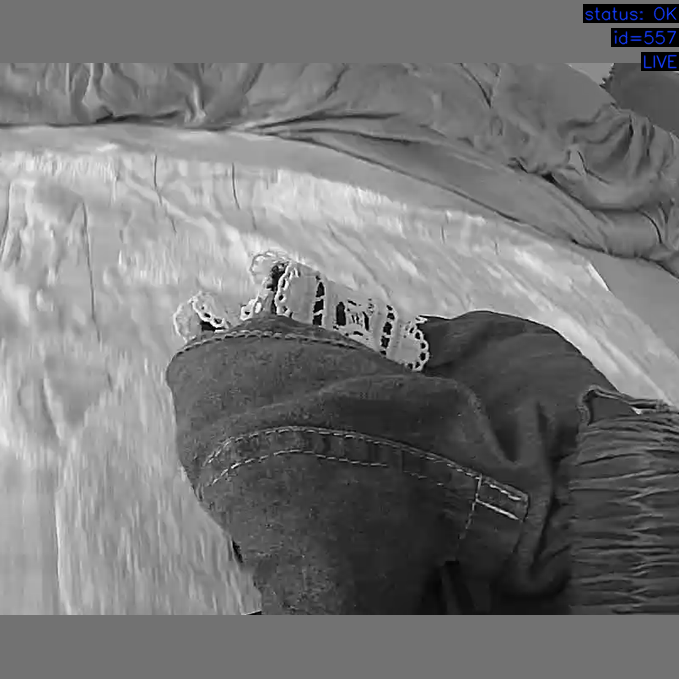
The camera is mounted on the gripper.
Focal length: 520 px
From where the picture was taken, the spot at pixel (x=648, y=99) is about 164.1 cm away.
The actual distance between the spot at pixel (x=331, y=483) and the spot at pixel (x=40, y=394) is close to 19.9 cm.
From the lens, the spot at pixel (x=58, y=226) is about 36.4 cm away.
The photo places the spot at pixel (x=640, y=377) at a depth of 46.6 cm.
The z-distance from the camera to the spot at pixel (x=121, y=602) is 16.9 cm.
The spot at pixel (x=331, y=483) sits 10.6 cm from the camera.
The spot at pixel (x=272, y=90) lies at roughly 67.9 cm from the camera.
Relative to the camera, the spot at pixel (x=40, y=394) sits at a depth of 23.4 cm.
